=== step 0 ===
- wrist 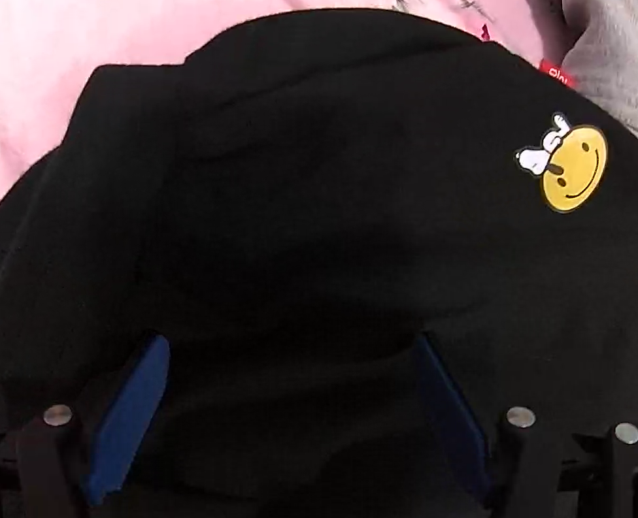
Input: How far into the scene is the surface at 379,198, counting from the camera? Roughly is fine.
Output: 131 millimetres
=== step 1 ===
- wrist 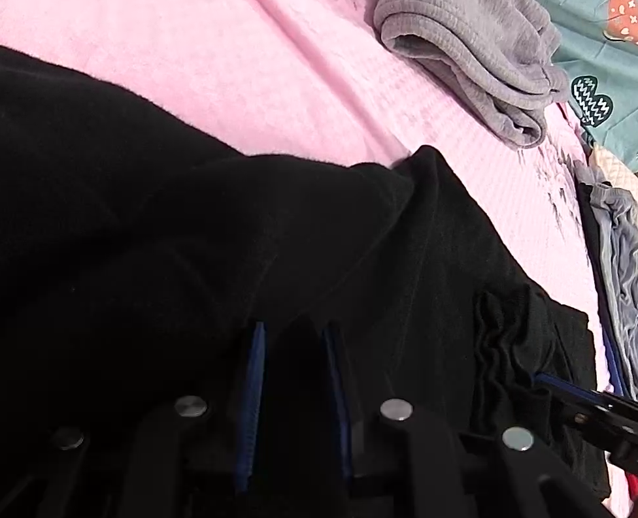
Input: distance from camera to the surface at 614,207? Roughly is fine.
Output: 534 millimetres
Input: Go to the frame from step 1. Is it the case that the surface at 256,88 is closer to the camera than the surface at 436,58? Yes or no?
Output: yes
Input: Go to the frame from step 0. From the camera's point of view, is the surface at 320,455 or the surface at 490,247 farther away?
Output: the surface at 490,247
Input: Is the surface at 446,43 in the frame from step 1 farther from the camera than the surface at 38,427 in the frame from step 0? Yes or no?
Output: yes
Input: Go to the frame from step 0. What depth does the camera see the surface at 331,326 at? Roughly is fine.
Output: 129 millimetres
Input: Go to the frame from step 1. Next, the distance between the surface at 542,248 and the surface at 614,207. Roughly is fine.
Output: 318 millimetres
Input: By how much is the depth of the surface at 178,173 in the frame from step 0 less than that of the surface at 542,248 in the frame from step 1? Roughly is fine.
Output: 248 millimetres
